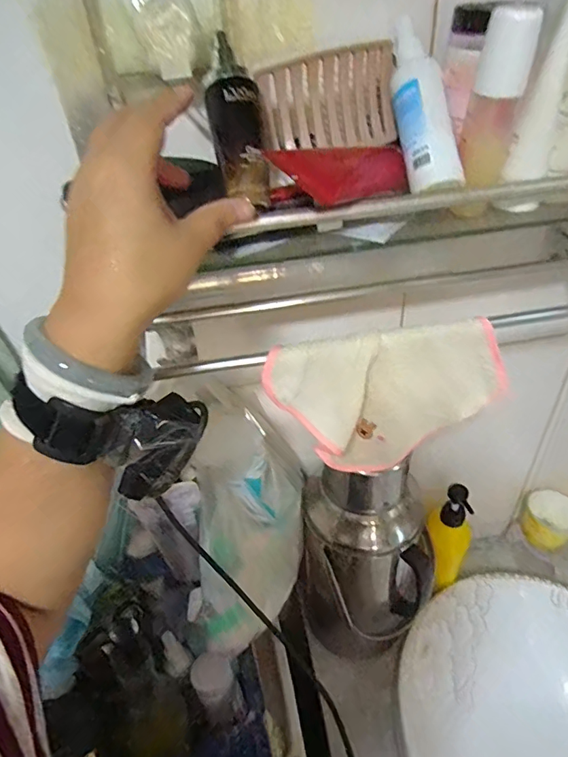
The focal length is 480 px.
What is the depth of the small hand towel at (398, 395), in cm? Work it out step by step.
Edge pixels: (271, 403), (505, 369)
True size ≈ 23.0 cm
Size in pixels = sqrt((505 - 271)^2 + (403 - 369)^2) = 236 px
Distance from the camera = focal length * true size / size in pixels = 480 * 23.0 / 236 = 46.8 cm
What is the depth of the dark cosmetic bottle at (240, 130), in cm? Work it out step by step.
Edge pixels: (222, 30), (253, 205)
True size ≈ 12.3 cm
Size in pixels = sqrt((253 - 222)^2 + (205 - 30)^2) = 178 px
Distance from the camera = focal length * true size / size in pixels = 480 * 12.3 / 178 = 33.2 cm
